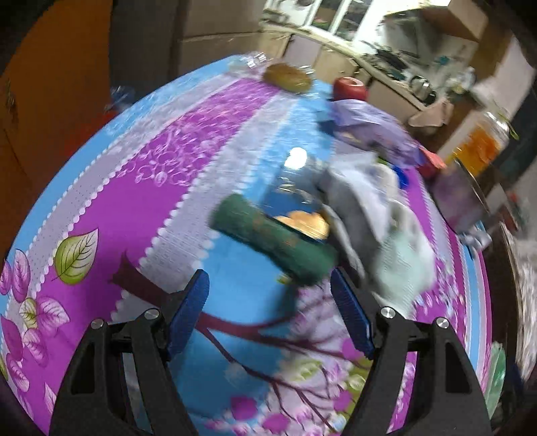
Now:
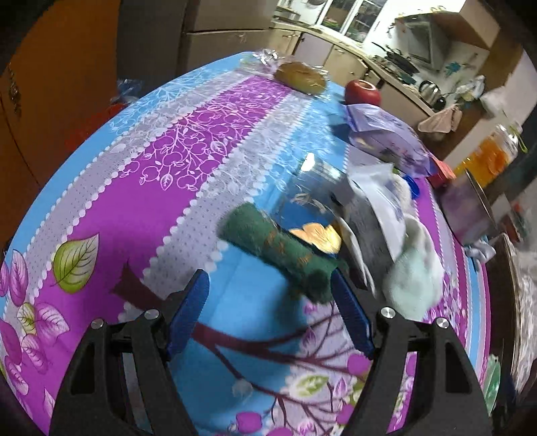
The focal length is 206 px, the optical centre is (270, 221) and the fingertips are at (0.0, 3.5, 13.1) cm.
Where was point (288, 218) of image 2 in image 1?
[274, 207]
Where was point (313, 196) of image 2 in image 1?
[298, 186]
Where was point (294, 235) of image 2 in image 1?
[281, 223]
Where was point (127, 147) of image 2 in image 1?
[123, 149]
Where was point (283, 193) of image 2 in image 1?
[270, 185]
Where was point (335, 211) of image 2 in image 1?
[320, 198]
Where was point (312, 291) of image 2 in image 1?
[301, 276]
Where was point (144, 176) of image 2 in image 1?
[140, 175]
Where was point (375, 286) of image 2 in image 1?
[364, 269]
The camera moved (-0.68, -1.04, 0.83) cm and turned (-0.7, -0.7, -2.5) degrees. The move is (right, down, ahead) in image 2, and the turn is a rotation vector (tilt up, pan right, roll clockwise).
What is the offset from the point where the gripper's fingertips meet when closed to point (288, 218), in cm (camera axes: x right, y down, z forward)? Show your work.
Same point in image 1: (274, 207)
Lens distortion: small
Corrected for the turn = (274, 207) rotated by (0.7, 0.7, 2.5) degrees = (277, 205)
Shift in y = 205 - 218 = -13 px
Pixels from centre = 205 - 221 = -16 px
Depth = (focal length * move down - pixels from centre * move ahead) / shift = (206 * (-1.04) - (-16) * 0.83) / (-13) = (-214.24 - (-13.28)) / (-13) = -200.96 / (-13) = 15.5 cm
Right of the camera = (x - centre x) * depth / focal length = (288 - 270) * 15.5 / 206 = 1.4 cm
Down from the camera = (y - centre y) * depth / focal length = (218 - 221) * 15.5 / 206 = -0.2 cm
From the fingertips = (right, down, depth) - fingertips = (1.4, -0.2, 15.5) - (0.0, 3.5, 13.1) = (1.4, -3.7, 2.4) cm
Between the fingers? no
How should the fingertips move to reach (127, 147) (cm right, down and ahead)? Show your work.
Same point in image 1: (123, 149)
Lens distortion: too large to triangulate
Estimated depth ≈ 15.2 cm
Right of the camera ≈ -13.7 cm
Down from the camera ≈ -7.1 cm
From the fingertips = (right, down, depth) - fingertips = (-13.7, -7.1, 15.2) - (0.0, 3.5, 13.1) = (-13.7, -10.6, 2.1) cm
Between the fingers? no
